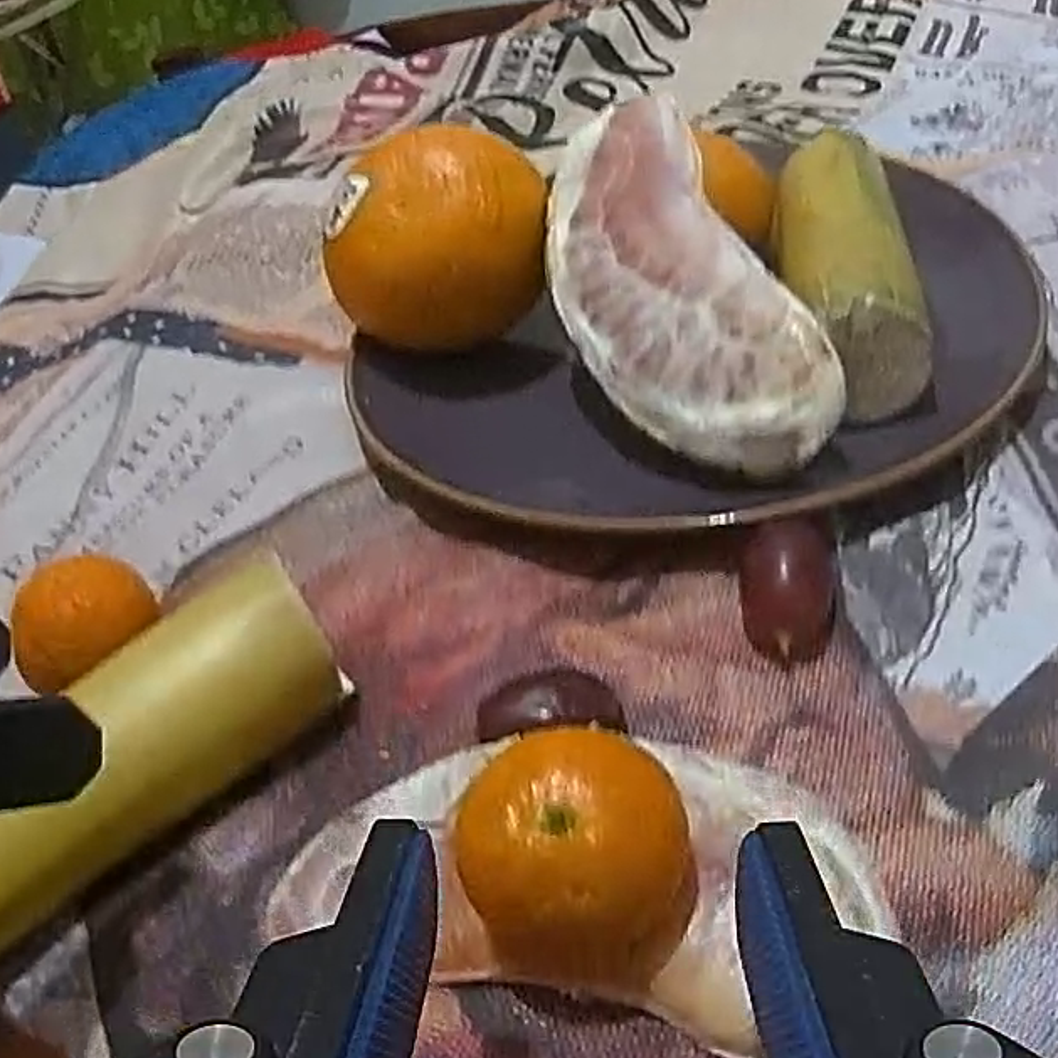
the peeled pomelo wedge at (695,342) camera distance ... 23 cm
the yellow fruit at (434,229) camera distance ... 26 cm
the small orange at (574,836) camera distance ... 14 cm
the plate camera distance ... 27 cm
